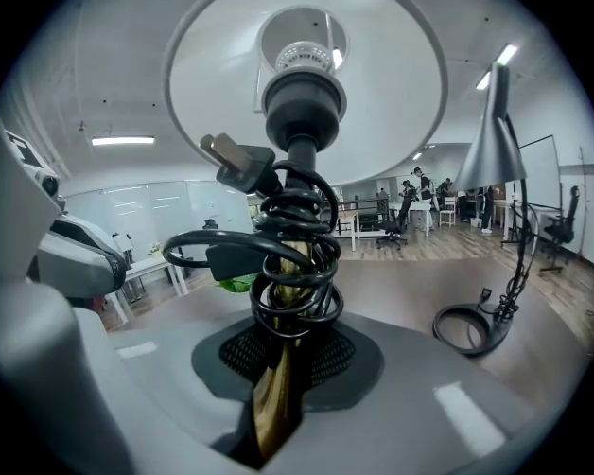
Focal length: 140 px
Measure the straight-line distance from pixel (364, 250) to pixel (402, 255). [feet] 2.3 ft
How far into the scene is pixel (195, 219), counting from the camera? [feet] 11.8 ft
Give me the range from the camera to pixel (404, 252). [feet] 7.0 ft
